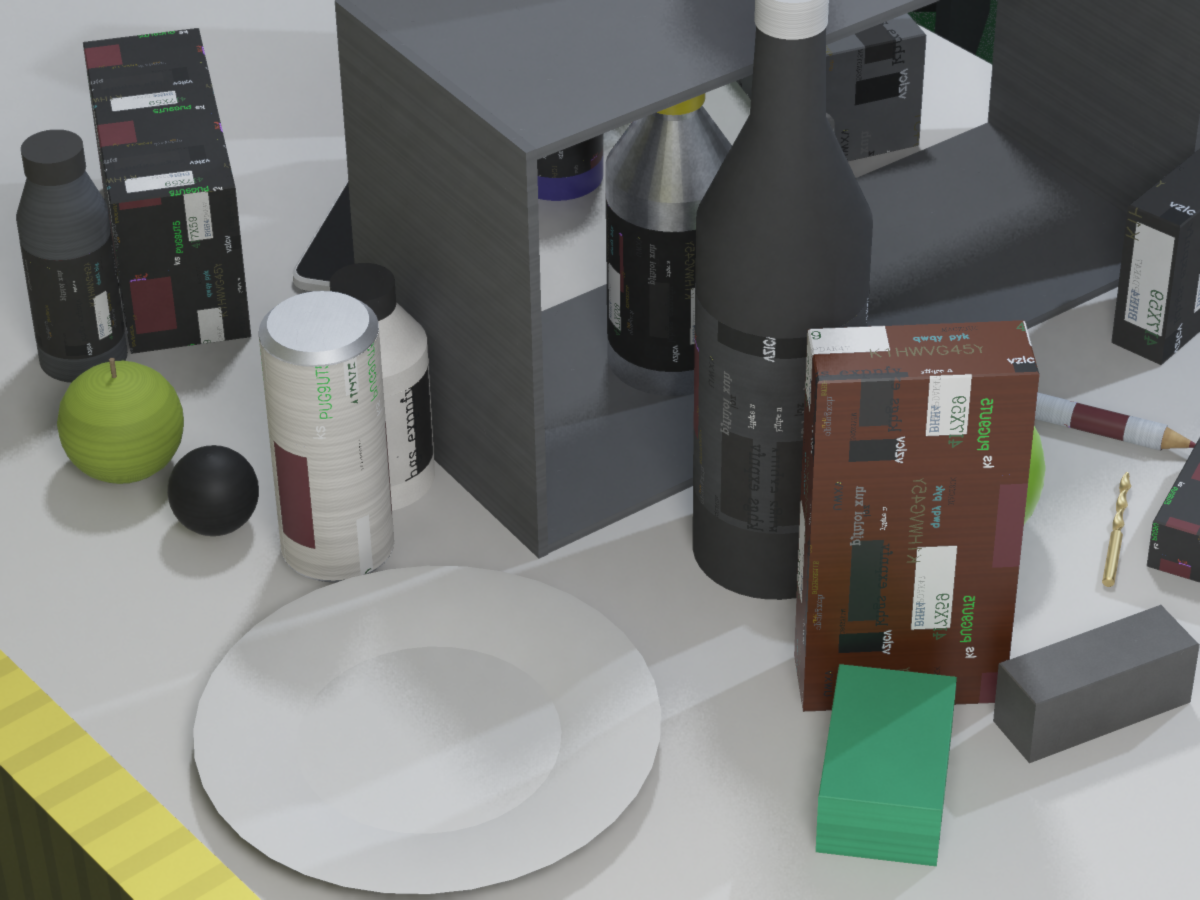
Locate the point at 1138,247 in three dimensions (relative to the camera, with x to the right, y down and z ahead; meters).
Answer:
(0.266, -0.100, 1.467)

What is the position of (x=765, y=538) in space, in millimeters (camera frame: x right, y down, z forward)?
(75, 40, 1340)

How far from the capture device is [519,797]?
1.261 metres

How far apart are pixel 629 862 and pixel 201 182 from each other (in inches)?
17.12

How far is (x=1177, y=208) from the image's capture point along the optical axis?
4.771 ft

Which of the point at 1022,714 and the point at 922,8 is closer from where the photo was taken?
the point at 1022,714

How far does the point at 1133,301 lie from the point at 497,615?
0.376 meters

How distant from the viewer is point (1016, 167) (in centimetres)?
162.7

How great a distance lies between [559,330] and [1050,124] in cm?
30.7

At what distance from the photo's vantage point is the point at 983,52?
124.01 inches

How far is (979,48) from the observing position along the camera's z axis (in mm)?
3156

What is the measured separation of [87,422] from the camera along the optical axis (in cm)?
139.8

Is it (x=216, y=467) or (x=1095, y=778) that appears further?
(x=216, y=467)

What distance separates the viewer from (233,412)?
4.840ft

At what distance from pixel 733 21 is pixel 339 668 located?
0.338 meters

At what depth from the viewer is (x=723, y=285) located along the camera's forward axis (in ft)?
4.149

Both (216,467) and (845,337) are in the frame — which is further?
(216,467)
